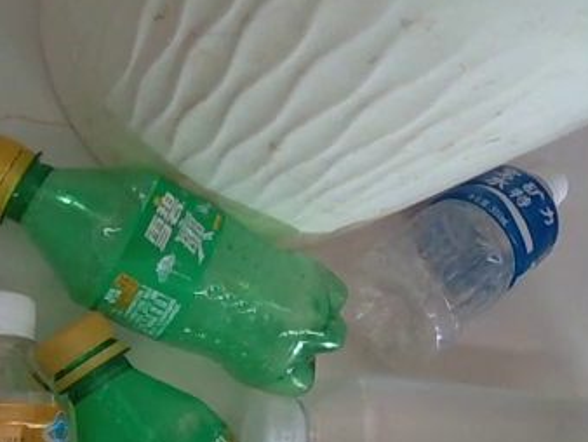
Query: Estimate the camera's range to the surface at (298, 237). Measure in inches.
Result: Approximately 12.7 inches.
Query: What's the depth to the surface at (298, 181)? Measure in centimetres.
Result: 26.0 centimetres.
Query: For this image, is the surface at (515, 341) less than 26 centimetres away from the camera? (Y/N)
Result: N.
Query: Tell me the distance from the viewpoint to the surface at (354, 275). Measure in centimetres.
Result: Depth: 35.4 centimetres.
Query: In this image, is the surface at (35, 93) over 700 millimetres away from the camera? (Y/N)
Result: N.
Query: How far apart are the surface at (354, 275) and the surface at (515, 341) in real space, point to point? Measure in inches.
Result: Approximately 4.8 inches.
